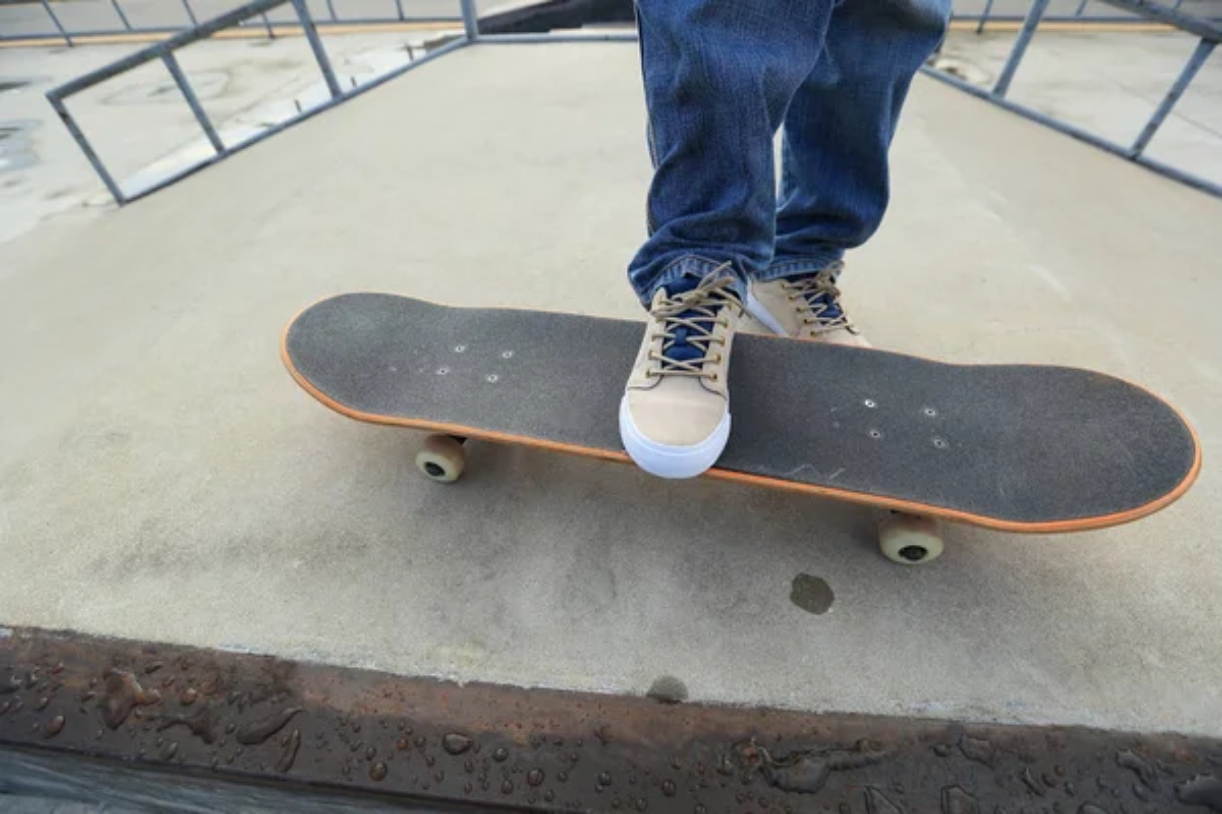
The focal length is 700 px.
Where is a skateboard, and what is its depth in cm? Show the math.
Pixel: (779, 416)
Endpoints: (282, 351), (1194, 473)
Apparent size = √((1194 - 282)² + (473 - 351)²) = 920 px
Actual size ≈ 79.5 cm
Distance = focal length · actual size / apparent size = 700 · 79.5 / 920 = 60.5 cm
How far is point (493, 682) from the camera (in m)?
0.518
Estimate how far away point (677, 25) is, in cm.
48.1
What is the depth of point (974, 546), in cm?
58.6
